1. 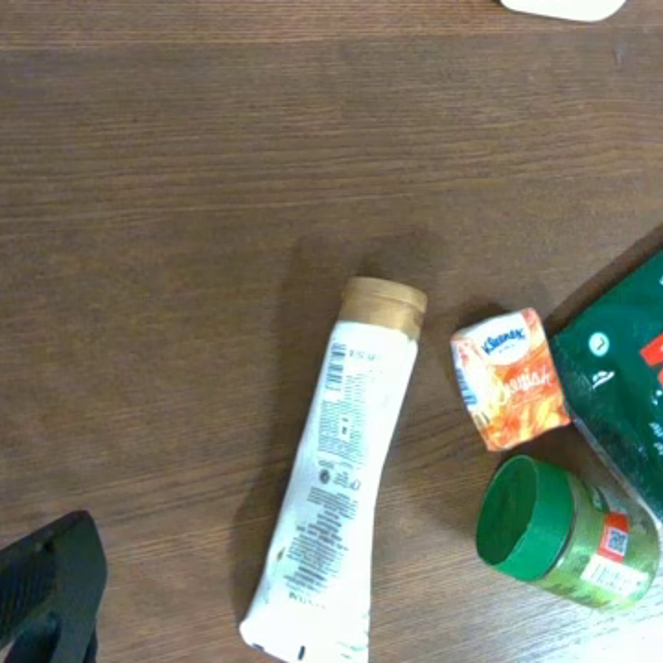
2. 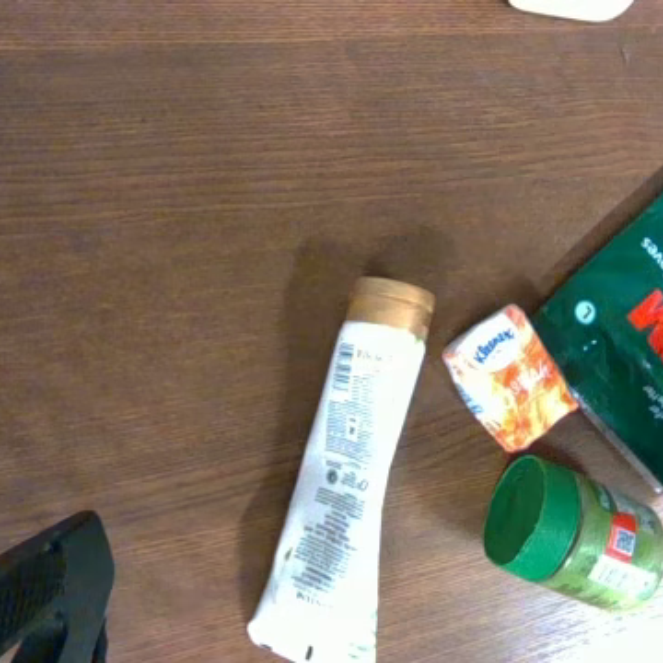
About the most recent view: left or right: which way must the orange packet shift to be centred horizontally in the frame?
left

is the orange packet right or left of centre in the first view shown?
right

